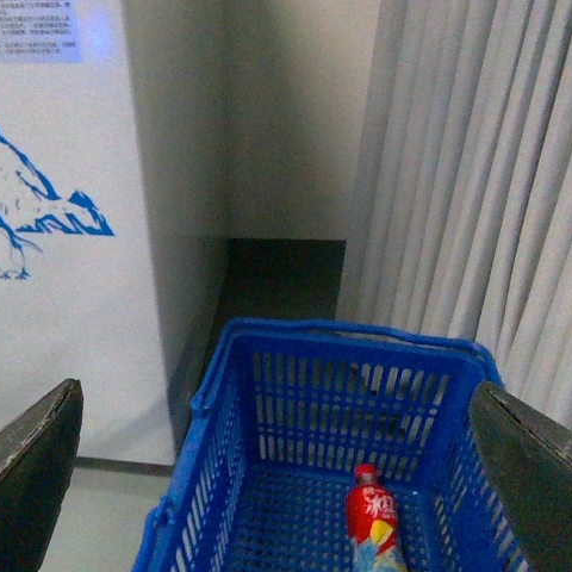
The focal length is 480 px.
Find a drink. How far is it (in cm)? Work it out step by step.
Pixel: (370, 526)
Edges: (347, 523), (397, 514)
Size in the image = √((397 - 347)² + (523 - 514)²) = 51 px
Actual size ≈ 6.3 cm
Depth = focal length · actual size / size in the image = 480 · 6.3 / 51 = 59.3 cm
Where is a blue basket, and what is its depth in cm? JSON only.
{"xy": [222, 404], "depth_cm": 55.5}
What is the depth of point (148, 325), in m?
0.535
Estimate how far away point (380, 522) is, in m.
0.571
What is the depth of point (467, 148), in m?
0.517
